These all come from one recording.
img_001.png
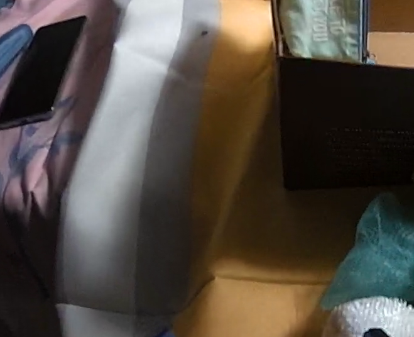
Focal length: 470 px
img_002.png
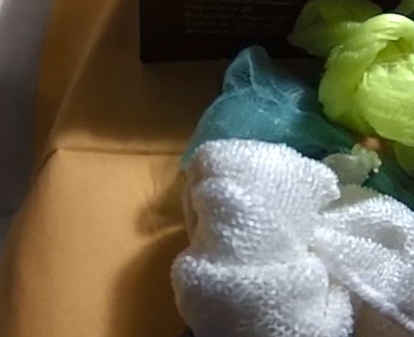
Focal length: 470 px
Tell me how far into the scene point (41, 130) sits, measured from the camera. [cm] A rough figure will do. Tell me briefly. Maybe 28 centimeters.
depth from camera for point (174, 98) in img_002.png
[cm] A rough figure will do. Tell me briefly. The camera is 26 centimeters from point (174, 98) in img_002.png.
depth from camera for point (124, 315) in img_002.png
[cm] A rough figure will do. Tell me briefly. Its depth is about 18 centimeters.
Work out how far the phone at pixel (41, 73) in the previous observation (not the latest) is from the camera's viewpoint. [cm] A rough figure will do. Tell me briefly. Looks like 50 centimeters.
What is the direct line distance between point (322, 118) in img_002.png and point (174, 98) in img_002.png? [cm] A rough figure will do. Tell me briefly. About 9 centimeters.
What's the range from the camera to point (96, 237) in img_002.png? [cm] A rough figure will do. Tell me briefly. The depth is 20 centimeters.
